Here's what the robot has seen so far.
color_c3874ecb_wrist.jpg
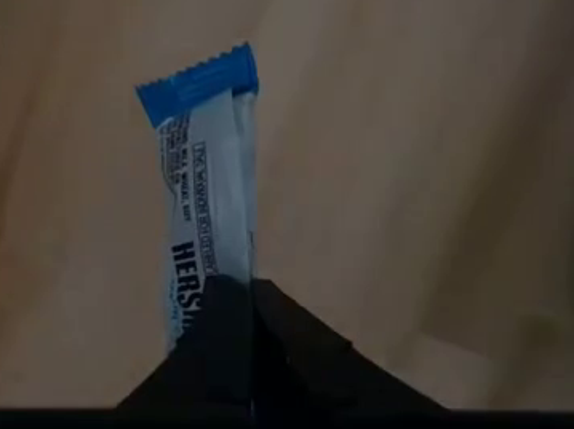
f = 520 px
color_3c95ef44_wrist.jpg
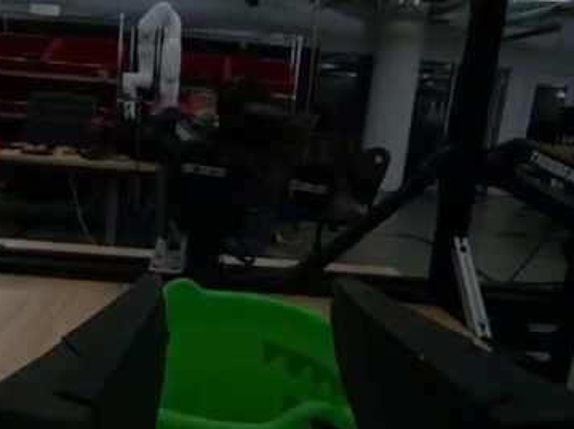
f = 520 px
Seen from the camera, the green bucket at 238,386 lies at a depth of 0.348 m.
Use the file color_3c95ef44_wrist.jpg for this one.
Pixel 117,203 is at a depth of 3.094 m.
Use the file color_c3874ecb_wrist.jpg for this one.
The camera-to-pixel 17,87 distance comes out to 0.171 m.
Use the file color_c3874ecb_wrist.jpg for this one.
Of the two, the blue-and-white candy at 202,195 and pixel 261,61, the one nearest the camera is the blue-and-white candy at 202,195.
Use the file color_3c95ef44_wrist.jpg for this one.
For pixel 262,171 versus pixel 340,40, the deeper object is pixel 340,40.
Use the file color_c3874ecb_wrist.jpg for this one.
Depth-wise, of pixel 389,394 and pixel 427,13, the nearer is pixel 389,394.
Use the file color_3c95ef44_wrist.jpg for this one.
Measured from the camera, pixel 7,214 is 3.508 m away.
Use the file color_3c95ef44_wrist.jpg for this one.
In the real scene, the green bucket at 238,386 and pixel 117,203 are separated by 2.935 m, point to point.
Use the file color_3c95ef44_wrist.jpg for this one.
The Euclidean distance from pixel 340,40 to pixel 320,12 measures 0.331 m.
